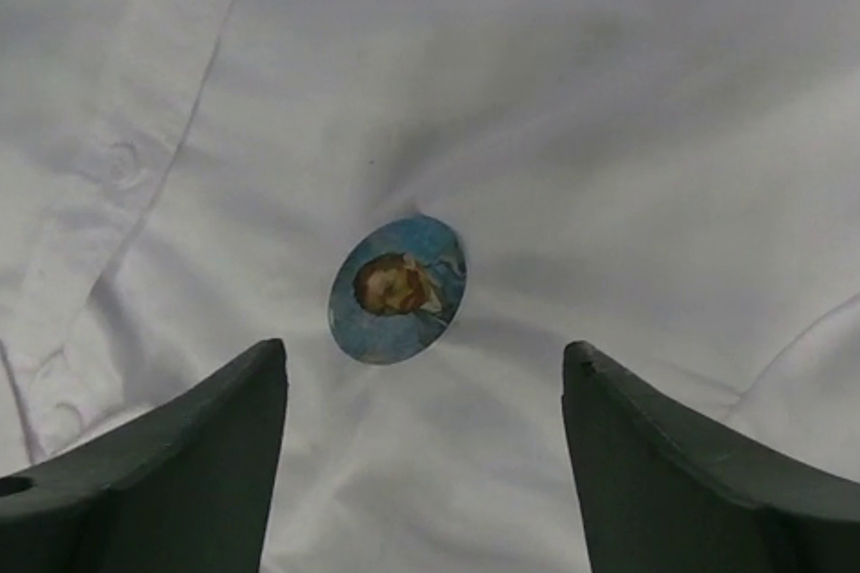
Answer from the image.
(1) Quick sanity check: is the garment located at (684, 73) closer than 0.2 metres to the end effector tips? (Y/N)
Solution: Y
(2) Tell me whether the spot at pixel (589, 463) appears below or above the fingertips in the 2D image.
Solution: In the 2D image, the spot at pixel (589, 463) is below the fingertips.
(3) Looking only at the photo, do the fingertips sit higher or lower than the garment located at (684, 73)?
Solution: In the photo, the fingertips appear lower than the garment located at (684, 73).
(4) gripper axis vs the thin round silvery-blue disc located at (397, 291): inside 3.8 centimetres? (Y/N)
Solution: Y
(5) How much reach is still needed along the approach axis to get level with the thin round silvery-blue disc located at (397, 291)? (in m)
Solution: About 0.033 metres along the axis.
